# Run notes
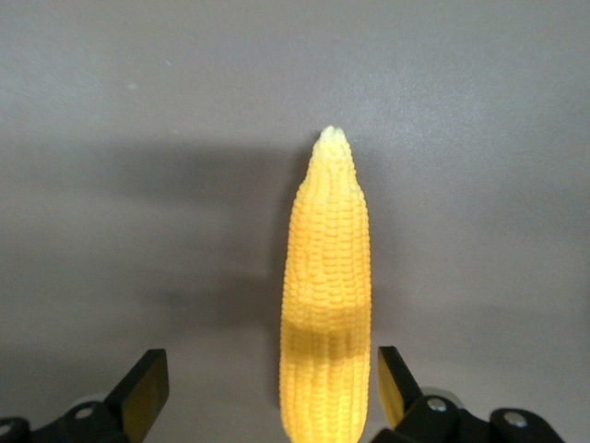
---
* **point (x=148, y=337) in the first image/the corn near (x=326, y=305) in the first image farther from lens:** point (x=148, y=337) in the first image
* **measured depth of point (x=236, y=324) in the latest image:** 22.3 centimeters
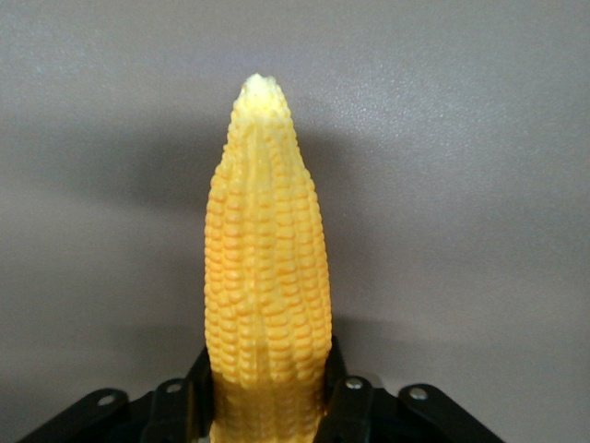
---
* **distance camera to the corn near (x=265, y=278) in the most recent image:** 11.2 centimeters
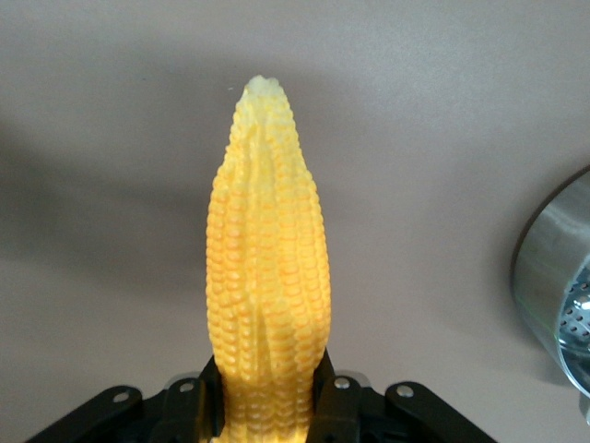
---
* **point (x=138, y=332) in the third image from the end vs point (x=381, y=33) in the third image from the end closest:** point (x=381, y=33) in the third image from the end
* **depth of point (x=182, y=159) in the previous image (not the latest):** 14.1 centimeters
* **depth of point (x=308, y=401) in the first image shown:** 17.8 centimeters
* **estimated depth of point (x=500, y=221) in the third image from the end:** 20.0 centimeters
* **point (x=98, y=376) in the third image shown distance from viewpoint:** 46.9 centimeters
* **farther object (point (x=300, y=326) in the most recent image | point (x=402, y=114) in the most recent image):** point (x=402, y=114) in the most recent image
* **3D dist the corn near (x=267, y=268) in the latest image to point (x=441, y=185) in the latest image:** 26.2 centimeters
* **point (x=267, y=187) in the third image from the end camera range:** 20.4 centimeters
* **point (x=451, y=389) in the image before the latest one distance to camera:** 15.7 centimeters
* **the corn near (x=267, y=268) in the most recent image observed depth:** 11.4 centimeters
